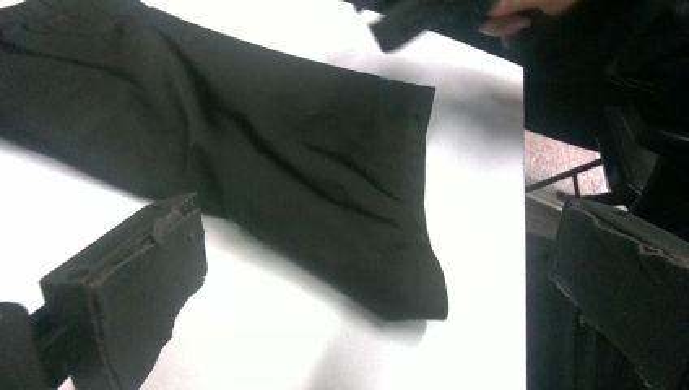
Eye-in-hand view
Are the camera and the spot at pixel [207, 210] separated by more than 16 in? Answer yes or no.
No
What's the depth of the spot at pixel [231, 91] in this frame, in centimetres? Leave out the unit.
27.8
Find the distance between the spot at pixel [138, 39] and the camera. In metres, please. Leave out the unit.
0.286
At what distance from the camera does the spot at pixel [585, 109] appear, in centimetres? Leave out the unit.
103.1
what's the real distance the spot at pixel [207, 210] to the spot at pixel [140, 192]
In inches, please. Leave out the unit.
1.5
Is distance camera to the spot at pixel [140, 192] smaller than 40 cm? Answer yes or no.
Yes
